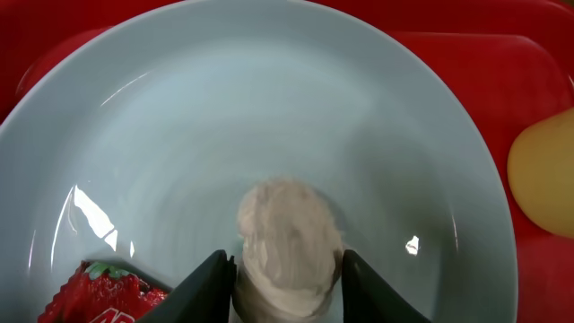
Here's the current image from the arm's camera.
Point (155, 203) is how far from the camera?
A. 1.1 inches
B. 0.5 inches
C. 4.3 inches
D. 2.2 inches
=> C
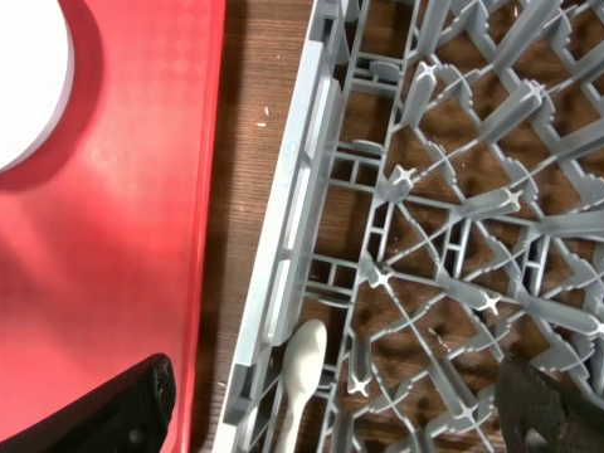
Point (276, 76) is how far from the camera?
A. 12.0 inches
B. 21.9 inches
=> A
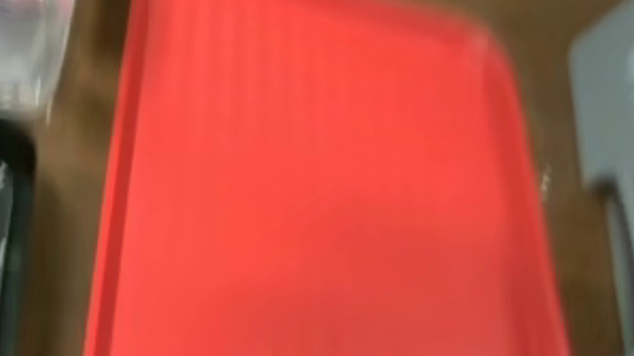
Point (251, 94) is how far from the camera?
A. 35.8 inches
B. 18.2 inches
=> B
